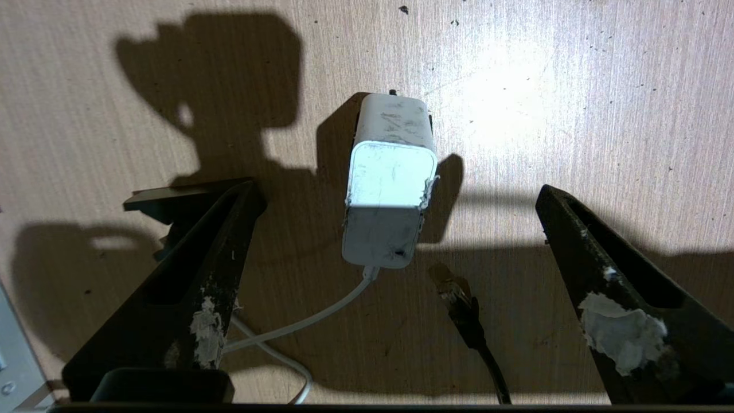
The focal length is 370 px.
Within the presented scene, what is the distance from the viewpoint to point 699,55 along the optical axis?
17.3cm

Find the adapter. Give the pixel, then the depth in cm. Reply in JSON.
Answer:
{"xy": [390, 183], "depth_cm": 13.3}

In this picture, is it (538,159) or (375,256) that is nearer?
(375,256)

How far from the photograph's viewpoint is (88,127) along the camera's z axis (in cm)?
18.8

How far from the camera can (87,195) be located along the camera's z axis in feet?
0.657

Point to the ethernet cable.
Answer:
(459, 297)

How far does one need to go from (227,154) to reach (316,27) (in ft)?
0.251

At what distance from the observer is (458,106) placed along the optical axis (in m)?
0.184

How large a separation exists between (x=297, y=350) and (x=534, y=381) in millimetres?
147

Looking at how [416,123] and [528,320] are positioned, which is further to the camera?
[528,320]

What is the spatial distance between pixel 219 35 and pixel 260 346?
0.174 metres

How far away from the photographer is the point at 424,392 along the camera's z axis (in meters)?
0.233

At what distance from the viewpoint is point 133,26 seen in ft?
0.555

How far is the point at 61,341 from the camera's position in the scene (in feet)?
0.746

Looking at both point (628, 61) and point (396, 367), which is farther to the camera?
point (396, 367)

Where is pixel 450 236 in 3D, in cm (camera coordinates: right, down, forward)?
(4.5, 1.4, 20.3)

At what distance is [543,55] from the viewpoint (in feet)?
0.578

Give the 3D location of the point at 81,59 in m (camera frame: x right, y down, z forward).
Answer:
(-0.136, -0.072, 0.175)
